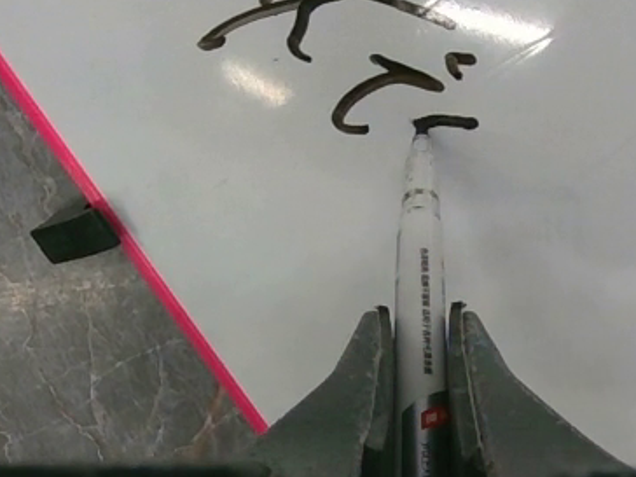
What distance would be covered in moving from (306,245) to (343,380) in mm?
115

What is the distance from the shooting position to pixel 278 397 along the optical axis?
0.837ft

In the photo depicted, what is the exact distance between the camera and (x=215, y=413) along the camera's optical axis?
291mm

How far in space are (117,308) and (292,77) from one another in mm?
122

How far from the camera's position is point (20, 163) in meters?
0.266

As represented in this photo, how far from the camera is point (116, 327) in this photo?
0.917ft

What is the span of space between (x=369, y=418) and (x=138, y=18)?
0.496ft

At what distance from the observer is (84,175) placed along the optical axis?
0.801 feet

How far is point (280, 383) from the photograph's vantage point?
0.252 metres

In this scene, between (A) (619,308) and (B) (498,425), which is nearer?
(B) (498,425)

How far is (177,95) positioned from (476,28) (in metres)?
0.087

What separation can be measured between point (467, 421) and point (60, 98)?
182 mm

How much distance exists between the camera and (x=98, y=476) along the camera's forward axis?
0.037 m

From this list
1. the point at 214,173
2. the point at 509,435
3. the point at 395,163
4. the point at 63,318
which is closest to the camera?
the point at 509,435

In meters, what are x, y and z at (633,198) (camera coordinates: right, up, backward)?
(0.075, 0.010, -0.171)

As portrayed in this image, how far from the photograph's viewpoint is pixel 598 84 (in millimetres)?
163

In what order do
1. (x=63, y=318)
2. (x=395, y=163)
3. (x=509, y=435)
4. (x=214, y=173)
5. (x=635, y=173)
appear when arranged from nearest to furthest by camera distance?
(x=509, y=435), (x=635, y=173), (x=395, y=163), (x=214, y=173), (x=63, y=318)

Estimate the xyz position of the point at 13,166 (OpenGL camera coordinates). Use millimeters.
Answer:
(-98, 23, -266)

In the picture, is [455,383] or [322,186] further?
[322,186]

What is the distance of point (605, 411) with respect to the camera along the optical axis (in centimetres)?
20.3

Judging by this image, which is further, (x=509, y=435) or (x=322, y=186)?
(x=322, y=186)

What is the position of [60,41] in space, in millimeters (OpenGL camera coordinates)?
(-70, 55, -222)
